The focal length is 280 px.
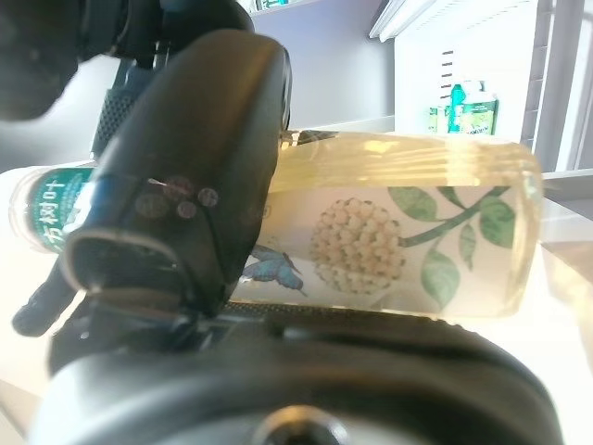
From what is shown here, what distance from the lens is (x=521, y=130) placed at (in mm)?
313

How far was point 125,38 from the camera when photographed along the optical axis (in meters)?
0.144

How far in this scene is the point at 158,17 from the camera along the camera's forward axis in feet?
0.501

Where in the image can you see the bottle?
(389, 241)
